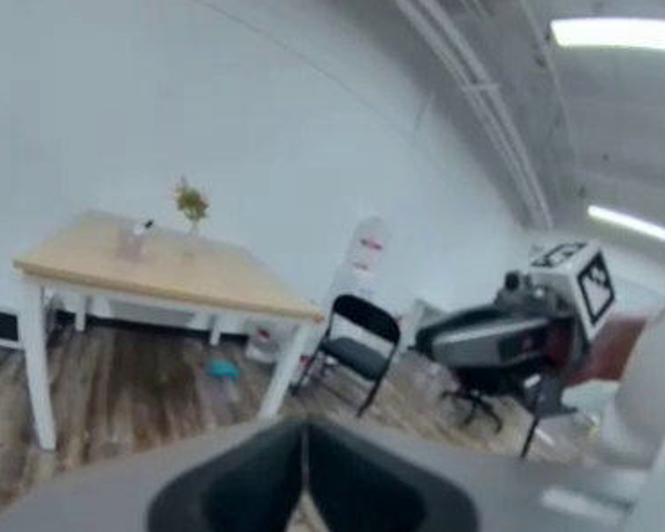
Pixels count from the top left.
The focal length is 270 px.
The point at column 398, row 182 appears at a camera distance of 2.42 metres.
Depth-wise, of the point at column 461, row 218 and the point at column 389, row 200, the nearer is the point at column 389, row 200.
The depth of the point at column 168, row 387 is 1.18 metres.
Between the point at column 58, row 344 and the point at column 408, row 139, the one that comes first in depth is the point at column 58, row 344.
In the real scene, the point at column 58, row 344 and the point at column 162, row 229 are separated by 0.89 metres, point to point.
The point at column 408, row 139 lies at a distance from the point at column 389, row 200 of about 0.60 metres.
